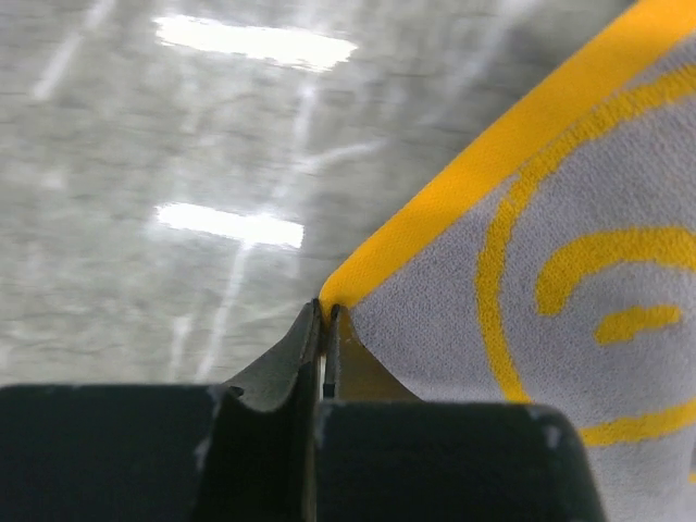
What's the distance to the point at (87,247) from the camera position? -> roughly 15.1 cm
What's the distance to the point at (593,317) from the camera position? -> roughly 13.5 cm
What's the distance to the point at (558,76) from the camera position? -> roughly 11.5 cm
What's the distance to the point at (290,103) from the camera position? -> roughly 12.7 cm
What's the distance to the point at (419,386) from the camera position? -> roughly 15.6 cm
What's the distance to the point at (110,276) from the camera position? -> roughly 15.5 cm
